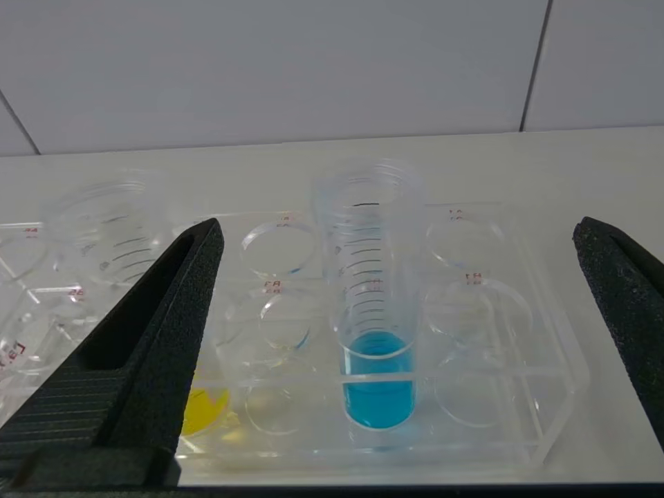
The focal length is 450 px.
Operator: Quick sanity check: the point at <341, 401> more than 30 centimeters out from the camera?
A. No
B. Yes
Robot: A
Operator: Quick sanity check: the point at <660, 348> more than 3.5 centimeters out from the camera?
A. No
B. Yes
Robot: B
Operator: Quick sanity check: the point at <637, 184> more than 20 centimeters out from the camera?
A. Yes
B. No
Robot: A
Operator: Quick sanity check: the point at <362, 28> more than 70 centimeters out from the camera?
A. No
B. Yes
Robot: A
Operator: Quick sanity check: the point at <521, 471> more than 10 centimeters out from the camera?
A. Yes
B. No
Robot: A
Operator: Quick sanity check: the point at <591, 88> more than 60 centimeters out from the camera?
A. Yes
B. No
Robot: B
